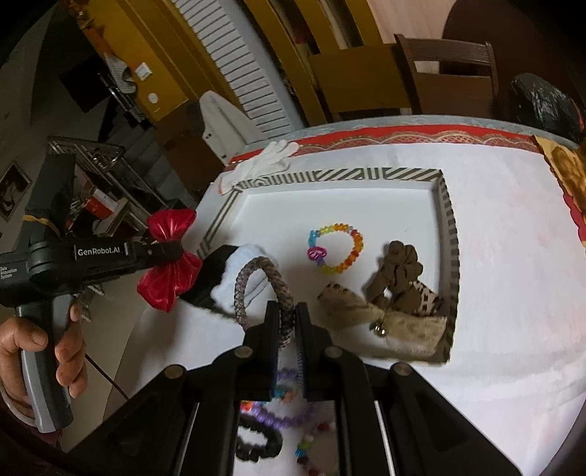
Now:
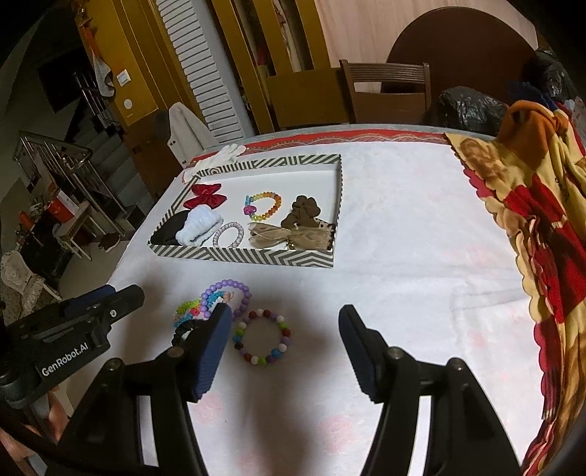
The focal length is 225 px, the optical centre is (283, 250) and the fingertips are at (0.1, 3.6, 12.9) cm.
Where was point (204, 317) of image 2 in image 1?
[257, 414]
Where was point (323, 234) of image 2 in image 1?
[433, 326]
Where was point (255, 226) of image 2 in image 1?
[328, 295]
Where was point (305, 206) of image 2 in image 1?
[405, 266]
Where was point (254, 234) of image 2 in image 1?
[327, 311]
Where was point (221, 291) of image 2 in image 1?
[282, 385]
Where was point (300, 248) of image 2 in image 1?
[396, 340]
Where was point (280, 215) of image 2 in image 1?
[363, 268]
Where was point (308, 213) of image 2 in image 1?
[408, 276]
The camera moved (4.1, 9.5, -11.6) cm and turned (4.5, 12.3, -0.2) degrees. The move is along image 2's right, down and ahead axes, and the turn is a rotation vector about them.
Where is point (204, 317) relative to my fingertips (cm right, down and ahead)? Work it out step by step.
Match in image 1: (257, 414)
Lens distortion: too large to triangulate
Depth by eye ≈ 27.1 cm
Right of the camera ≈ -10.2 cm
Down from the camera ≈ 8.7 cm
From the fingertips = (right, down, depth) − fingertips = (-10.2, 8.7, 27.1) − (0.1, 3.6, 12.9) = (-10.3, 5.1, 14.2) cm
Is that point where the fingertips would close? no
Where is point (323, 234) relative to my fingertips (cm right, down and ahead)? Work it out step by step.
Match in image 1: (433, 326)
Lens distortion: too large to triangulate
Depth by eye ≈ 27.1 cm
Right of the camera ≈ 5.0 cm
Down from the camera ≈ -2.0 cm
From the fingertips = (right, down, depth) − fingertips = (5.0, -2.0, 27.1) − (0.1, 3.6, 12.9) = (4.9, -5.6, 14.2) cm
Is that point where the fingertips would close? no
